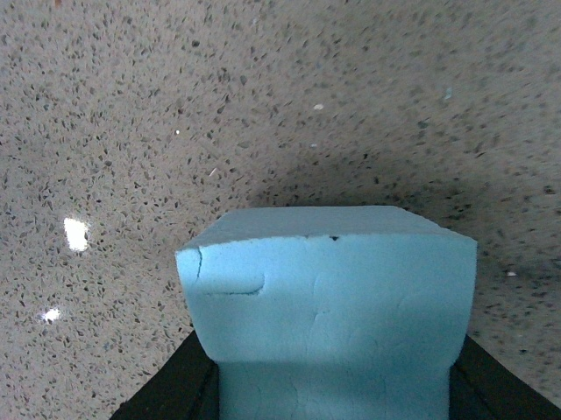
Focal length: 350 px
> How far does the camera sit from the surface at (67, 167) (millimeters)? Roughly is fine. Just the number.
150
> How far does the camera sit from the surface at (395, 255) (millimeters)? Roughly is fine. Just the number.
63
> How far does the camera sit from the surface at (436, 367) (millimeters)? Roughly is fine. Just the number.
69
